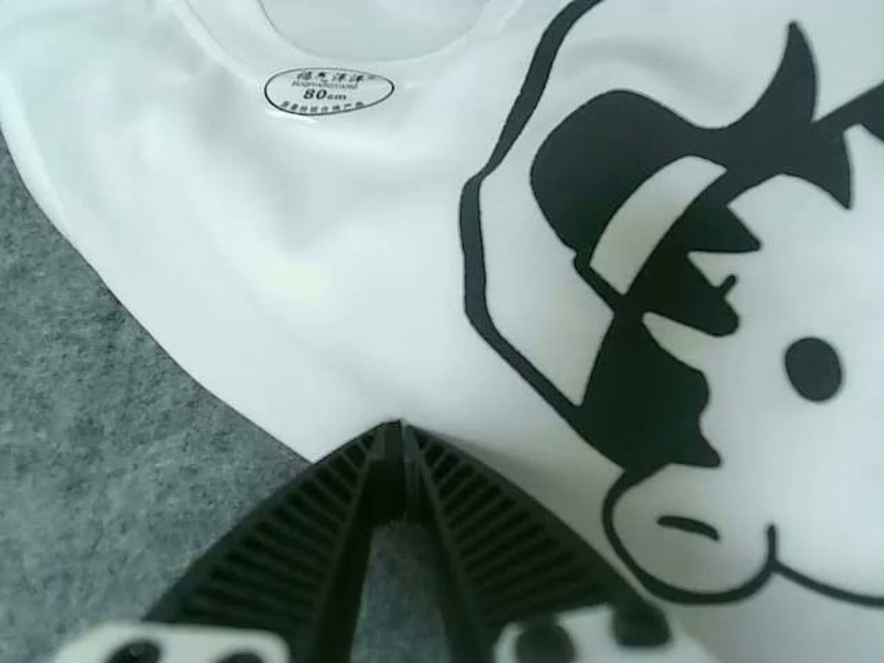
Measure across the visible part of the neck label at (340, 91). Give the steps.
Real span ≈ 3.2 cm
Opposite edges: (264, 91), (391, 91)
Span in the image = 391 - 264 = 127 px
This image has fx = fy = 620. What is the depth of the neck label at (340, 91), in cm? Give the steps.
Distance from the camera = focal length · real span / span in the image = 620 · 3.2 / 127 = 15.6 cm
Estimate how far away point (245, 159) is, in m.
0.151
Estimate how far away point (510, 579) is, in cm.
8.8
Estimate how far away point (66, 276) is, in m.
0.159
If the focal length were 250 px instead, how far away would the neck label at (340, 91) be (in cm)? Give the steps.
Distance from the camera = focal length · real span / span in the image = 250 · 3.2 / 127 = 6.3 cm
